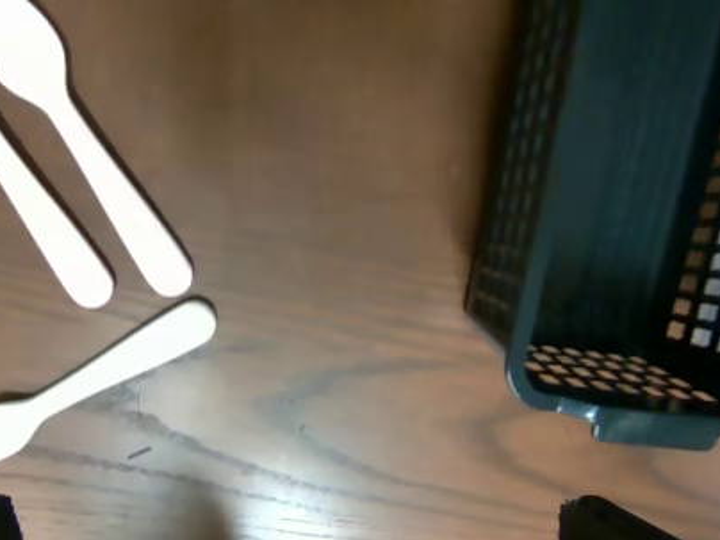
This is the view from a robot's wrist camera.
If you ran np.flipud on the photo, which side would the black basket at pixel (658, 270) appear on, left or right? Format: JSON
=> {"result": "right"}
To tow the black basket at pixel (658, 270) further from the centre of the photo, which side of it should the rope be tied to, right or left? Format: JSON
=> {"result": "right"}
